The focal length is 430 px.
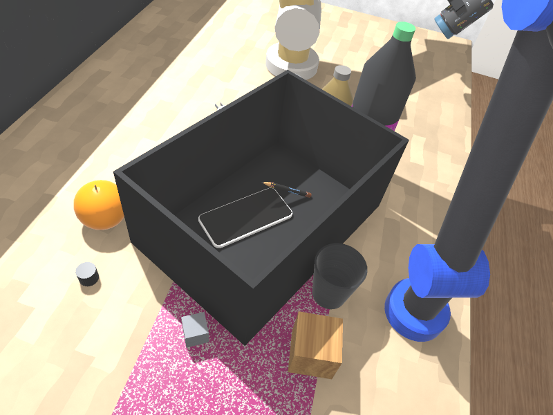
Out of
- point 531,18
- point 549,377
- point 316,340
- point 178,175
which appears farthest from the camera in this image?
point 549,377

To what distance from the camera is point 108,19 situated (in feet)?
3.536

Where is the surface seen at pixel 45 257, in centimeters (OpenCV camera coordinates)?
(-36.8, 8.0, 69.0)

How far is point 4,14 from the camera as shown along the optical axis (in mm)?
778

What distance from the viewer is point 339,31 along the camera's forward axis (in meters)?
1.264

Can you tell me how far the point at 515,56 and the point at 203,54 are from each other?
0.837 meters

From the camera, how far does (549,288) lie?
5.950 feet

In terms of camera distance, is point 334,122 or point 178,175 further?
point 334,122

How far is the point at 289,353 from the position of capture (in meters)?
0.630

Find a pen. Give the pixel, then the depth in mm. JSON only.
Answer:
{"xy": [287, 189], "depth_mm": 795}

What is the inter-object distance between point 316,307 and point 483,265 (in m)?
0.253

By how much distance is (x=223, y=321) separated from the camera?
637 millimetres

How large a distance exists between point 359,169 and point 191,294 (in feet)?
1.243

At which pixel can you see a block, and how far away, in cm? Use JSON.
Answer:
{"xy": [316, 345], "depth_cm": 58.0}

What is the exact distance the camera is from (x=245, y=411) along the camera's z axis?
57.7 cm

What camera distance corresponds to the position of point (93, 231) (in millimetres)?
732

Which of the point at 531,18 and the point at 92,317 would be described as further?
the point at 92,317

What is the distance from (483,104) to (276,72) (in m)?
2.024

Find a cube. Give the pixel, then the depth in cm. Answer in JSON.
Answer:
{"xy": [195, 329], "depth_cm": 60.7}

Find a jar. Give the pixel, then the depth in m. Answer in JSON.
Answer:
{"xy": [462, 16], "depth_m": 0.945}

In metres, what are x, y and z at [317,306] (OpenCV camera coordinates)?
(0.065, 0.157, 0.688)
